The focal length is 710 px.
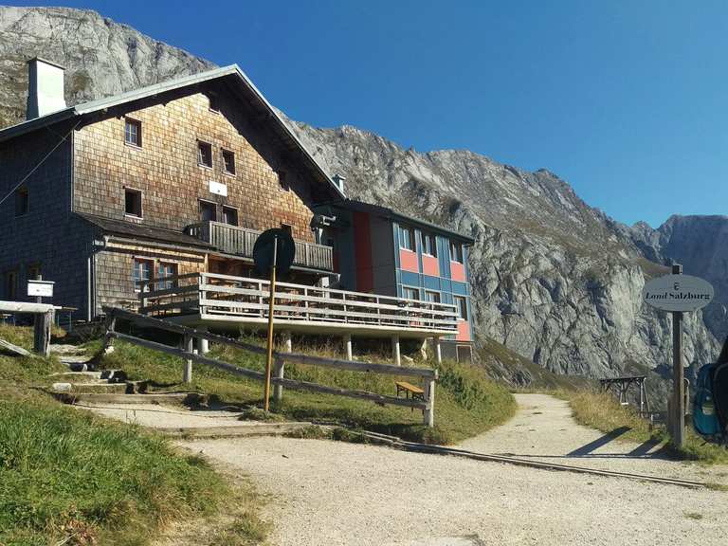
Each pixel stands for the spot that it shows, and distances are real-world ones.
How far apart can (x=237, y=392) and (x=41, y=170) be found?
13959 millimetres

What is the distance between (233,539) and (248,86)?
26804 millimetres

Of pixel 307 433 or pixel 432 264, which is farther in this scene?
pixel 432 264

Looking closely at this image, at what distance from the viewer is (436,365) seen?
26.6 m

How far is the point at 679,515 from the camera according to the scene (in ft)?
25.2

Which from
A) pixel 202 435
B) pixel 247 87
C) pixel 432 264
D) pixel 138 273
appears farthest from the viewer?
pixel 432 264

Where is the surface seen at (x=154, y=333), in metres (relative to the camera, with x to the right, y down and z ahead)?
(-6.23, 1.79, 20.98)

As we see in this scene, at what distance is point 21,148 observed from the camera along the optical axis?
82.9 feet

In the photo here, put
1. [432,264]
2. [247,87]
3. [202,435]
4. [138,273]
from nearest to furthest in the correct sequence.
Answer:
[202,435], [138,273], [247,87], [432,264]

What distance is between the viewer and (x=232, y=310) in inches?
888

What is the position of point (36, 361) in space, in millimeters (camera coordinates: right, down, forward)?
(-6610, 1789, 14266)

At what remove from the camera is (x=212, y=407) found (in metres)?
13.7

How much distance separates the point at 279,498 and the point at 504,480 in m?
3.34

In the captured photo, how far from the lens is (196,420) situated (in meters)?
11.7

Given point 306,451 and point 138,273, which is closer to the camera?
point 306,451

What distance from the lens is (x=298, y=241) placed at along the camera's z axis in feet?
102

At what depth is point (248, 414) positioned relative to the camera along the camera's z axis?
12320 mm

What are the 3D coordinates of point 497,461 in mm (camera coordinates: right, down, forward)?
(2011, 2841, 10672)

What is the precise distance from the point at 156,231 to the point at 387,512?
19.6 m

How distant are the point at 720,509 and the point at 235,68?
25.9 metres

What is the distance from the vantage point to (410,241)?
37.2 meters

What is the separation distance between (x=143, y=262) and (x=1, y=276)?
559cm

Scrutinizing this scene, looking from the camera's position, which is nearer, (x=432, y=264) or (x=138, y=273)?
(x=138, y=273)
